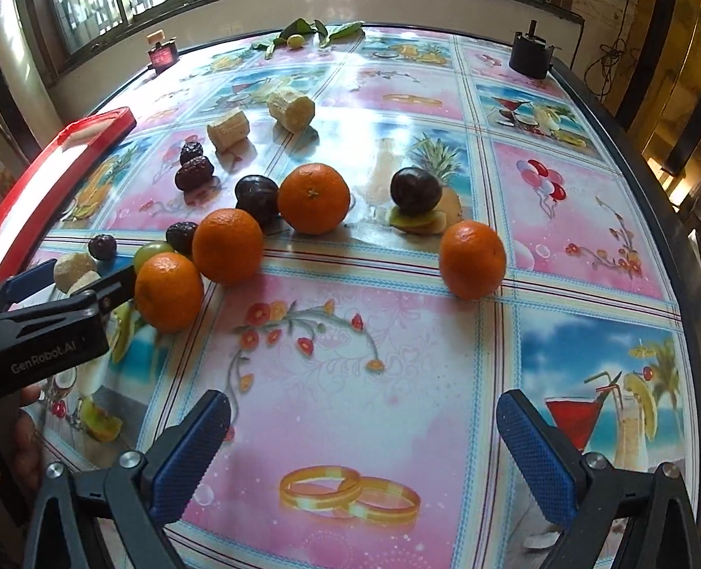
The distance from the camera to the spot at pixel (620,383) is 0.111 meters.
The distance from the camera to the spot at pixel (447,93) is 0.264 meters.
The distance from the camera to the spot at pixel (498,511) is 0.090 meters.
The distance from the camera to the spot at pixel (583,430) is 0.103 meters.
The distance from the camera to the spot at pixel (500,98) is 0.266 meters.
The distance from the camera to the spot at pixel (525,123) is 0.236 meters.
